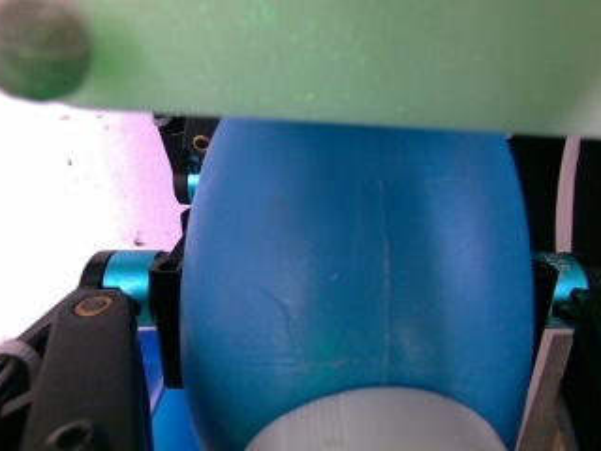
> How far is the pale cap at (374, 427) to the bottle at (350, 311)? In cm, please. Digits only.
1.6
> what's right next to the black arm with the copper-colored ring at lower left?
A shiny teal cylindrical part is right next to it, just above and to its right.
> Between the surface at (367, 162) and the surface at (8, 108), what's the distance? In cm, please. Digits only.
30.1
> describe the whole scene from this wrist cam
A rounded blue object with a whitish cap-like end fills the middle of the view, with black and teal mechanical parts on both sides. A blurry pale green surface with a dark round spot crosses the top. The background is bright white and pink on the left and dark on the right.
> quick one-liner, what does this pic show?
A close-up of a smooth blue bottle-like object between black and teal gripper parts, with a pale green surface across the top.
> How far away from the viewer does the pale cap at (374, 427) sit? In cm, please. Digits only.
5.4
